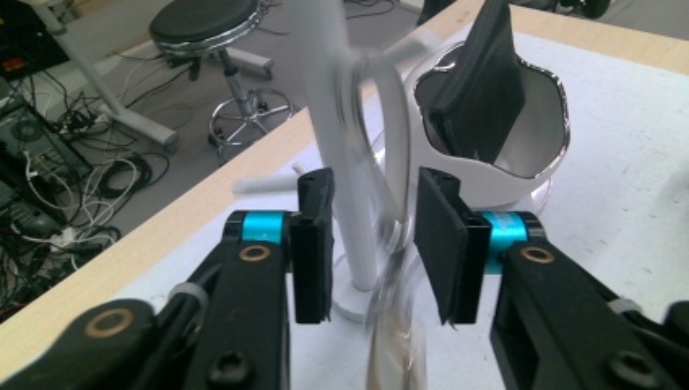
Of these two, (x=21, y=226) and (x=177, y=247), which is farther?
(x=21, y=226)

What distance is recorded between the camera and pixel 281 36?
1.905 metres

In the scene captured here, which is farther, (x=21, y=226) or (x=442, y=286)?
(x=21, y=226)

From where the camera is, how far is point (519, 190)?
0.250m

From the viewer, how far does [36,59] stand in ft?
5.711

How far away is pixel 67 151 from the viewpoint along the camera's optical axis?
51.66 inches

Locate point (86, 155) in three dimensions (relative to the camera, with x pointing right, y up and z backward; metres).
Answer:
(-1.074, 0.167, -1.457)

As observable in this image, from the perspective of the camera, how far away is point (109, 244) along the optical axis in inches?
45.10

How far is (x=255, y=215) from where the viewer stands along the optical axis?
0.285 ft

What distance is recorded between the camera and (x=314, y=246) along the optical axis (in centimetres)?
8.0

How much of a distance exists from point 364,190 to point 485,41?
134 millimetres

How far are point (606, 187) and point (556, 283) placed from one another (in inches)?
12.35

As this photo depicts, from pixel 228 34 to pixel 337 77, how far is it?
934mm

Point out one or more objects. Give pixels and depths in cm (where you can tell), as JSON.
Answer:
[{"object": "black cloth", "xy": [478, 83], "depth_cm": 23.4}, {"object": "white bowl", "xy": [494, 182], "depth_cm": 24.1}, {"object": "upright post", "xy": [330, 122], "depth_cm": 14.8}, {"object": "blurred silvery utensil", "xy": [394, 325]}]

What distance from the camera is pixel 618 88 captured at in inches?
15.43

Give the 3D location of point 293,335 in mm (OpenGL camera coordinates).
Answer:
(-38, -105, -262)

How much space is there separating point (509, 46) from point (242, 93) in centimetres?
109.0

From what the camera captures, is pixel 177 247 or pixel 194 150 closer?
pixel 177 247
